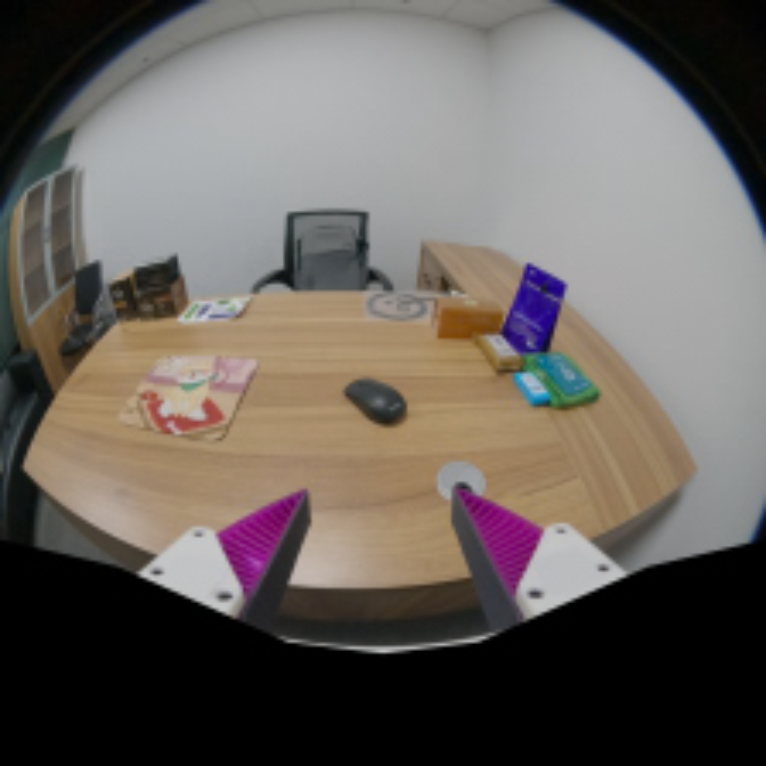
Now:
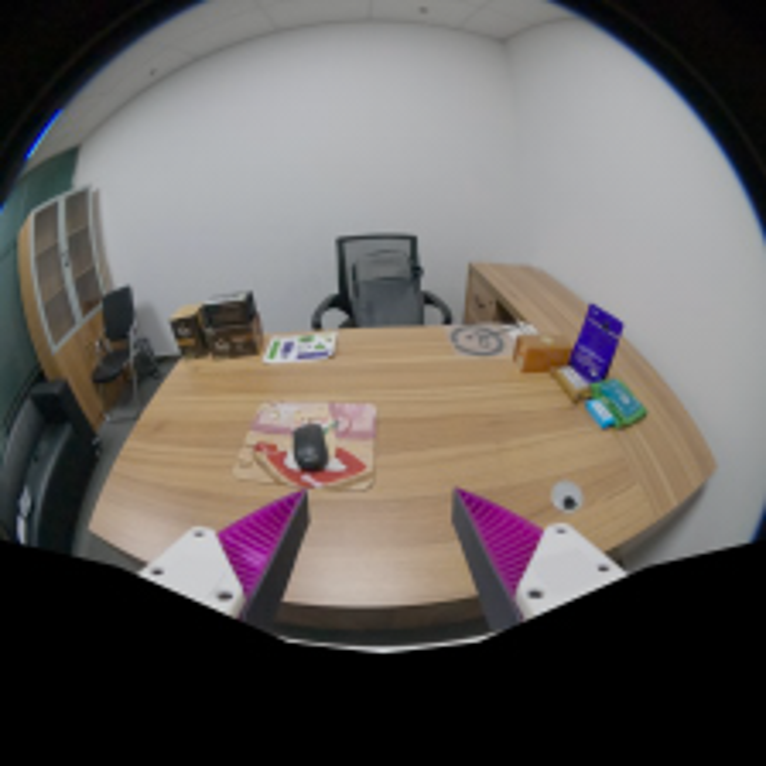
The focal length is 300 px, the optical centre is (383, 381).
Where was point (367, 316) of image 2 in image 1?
[307, 289]
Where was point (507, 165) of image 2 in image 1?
[476, 149]
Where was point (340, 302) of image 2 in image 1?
[284, 276]
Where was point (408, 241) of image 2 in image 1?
[358, 217]
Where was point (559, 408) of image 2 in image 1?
[476, 378]
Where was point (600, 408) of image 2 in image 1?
[531, 382]
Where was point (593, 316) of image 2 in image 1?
[530, 277]
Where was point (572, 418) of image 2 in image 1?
[492, 391]
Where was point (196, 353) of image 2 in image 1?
[128, 316]
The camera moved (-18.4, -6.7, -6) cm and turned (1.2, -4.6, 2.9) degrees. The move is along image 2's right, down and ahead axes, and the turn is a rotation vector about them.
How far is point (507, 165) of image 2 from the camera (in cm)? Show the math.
Match in image 1: (476, 149)
Lens distortion: too large to triangulate
Depth by eye ≈ 141.5 cm
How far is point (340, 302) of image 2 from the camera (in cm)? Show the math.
Match in image 1: (284, 276)
Lens distortion: too large to triangulate
Depth by eye ≈ 148.3 cm
